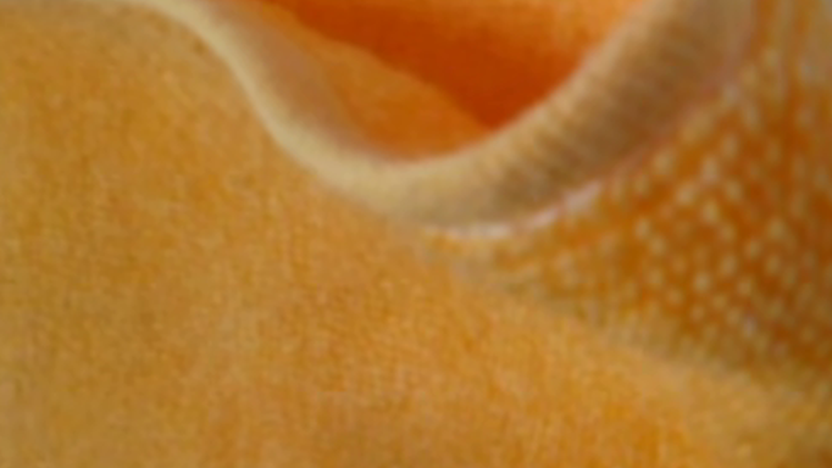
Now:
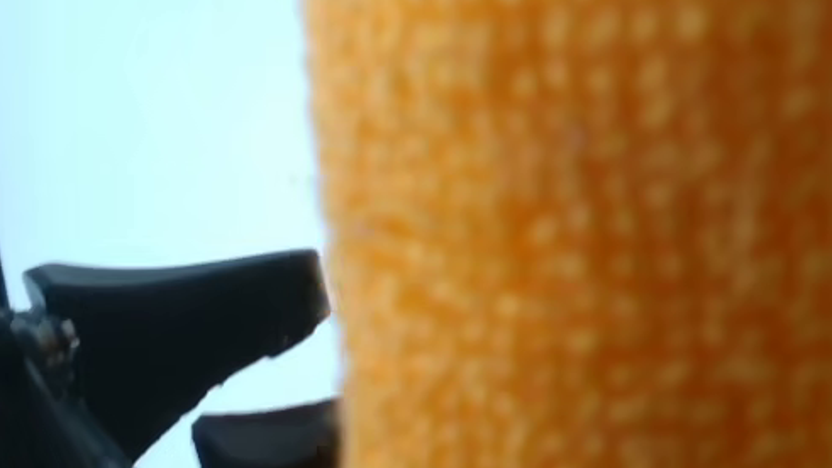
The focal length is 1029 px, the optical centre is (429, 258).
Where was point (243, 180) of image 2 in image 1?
out of view
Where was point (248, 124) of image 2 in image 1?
out of view
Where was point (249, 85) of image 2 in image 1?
out of view
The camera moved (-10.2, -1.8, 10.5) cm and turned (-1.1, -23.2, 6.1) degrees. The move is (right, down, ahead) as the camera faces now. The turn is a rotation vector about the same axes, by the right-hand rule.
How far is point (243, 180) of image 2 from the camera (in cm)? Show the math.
In image 1: out of view, so can't triangulate
Depth by eye ≈ 30.5 cm
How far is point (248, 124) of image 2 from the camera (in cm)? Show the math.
In image 1: out of view, so can't triangulate
Depth by eye ≈ 29.8 cm
